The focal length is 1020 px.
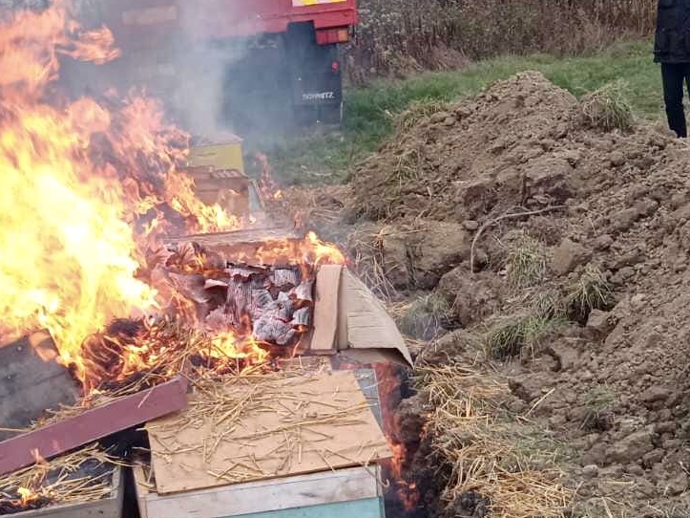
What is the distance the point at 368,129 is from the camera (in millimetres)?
12816

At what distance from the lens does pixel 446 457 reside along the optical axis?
4791 mm

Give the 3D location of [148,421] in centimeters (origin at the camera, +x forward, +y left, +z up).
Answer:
(436, 84, -69)

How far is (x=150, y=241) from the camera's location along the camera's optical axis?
20.1 feet

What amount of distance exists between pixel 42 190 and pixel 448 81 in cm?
917

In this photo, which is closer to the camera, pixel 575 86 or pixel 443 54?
pixel 575 86

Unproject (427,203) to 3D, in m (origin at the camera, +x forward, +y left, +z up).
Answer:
(8.27, -0.67, 0.45)

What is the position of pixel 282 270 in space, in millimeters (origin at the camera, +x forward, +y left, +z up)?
(5566, 338, -65)

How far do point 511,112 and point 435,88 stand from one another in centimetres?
533

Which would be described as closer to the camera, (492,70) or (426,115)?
(426,115)

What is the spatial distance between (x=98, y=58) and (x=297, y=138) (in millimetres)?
4481

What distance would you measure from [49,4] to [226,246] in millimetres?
7085

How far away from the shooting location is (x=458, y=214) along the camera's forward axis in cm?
768

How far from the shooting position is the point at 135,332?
5.04 m

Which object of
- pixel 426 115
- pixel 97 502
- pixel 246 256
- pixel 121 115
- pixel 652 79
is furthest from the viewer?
pixel 652 79

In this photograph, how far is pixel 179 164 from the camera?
26.4 feet

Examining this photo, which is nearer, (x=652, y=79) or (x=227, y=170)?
(x=227, y=170)

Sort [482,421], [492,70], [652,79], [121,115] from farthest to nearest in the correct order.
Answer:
1. [492,70]
2. [652,79]
3. [121,115]
4. [482,421]

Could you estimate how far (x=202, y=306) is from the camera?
538 cm

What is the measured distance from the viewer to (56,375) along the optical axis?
4.49 metres

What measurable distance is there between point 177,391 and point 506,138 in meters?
4.52

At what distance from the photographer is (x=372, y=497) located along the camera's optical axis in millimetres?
3823

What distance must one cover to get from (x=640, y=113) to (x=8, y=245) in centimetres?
728
